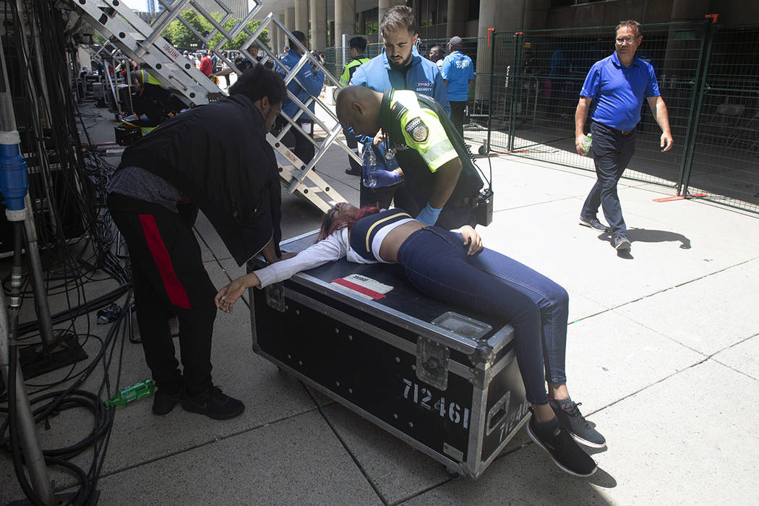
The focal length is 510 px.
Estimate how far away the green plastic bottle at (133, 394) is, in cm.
290.0
